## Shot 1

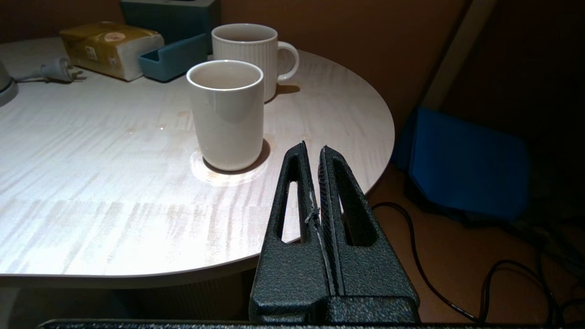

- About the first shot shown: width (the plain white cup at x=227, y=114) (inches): 2.7
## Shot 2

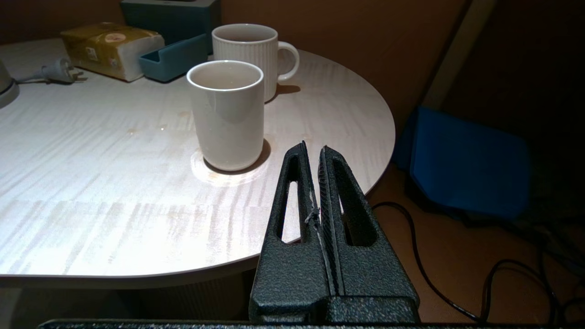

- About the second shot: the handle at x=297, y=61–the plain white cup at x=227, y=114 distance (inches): 8.9
